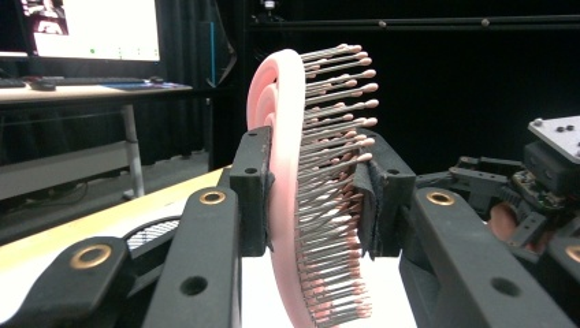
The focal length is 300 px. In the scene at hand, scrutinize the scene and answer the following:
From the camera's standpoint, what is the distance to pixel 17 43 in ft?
4.061

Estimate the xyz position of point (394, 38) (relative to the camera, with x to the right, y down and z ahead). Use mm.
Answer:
(385, -462, 1088)

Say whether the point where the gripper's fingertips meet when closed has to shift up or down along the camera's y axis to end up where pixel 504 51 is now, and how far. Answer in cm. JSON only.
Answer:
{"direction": "up", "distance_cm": 35.0}

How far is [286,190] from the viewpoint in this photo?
0.291 feet

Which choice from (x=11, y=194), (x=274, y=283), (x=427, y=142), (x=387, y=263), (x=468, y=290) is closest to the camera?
(x=468, y=290)

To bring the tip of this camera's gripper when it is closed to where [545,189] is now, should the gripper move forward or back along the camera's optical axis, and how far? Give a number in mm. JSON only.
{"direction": "forward", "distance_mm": 143}

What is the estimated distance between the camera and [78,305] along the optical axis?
0.050 metres

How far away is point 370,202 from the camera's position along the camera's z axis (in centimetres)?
9.2

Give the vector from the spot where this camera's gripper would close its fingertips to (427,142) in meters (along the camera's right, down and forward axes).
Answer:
(0.502, -0.082, 0.990)

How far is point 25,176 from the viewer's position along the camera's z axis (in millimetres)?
1390

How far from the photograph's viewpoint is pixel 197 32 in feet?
7.582

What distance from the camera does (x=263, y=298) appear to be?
31.1cm

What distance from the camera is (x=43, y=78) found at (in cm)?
130.8

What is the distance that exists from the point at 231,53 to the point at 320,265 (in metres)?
1.495

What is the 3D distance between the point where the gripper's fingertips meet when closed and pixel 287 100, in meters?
0.028

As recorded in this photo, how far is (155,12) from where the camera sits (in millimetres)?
1642

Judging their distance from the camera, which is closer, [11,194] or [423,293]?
[423,293]

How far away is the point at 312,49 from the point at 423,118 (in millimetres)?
559

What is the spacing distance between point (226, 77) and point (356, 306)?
149.1 cm

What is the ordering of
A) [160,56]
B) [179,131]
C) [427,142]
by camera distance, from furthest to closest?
[179,131] → [160,56] → [427,142]

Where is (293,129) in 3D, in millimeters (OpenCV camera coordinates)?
(1, -11, 95)

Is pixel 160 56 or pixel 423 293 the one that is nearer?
pixel 423 293

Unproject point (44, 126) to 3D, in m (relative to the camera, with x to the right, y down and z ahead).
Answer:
(-1.327, -0.205, 1.591)

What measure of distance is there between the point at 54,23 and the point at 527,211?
5.799 ft

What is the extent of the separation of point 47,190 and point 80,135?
1.301 feet

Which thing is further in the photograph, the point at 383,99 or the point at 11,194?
the point at 11,194

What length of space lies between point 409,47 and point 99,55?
4.784ft
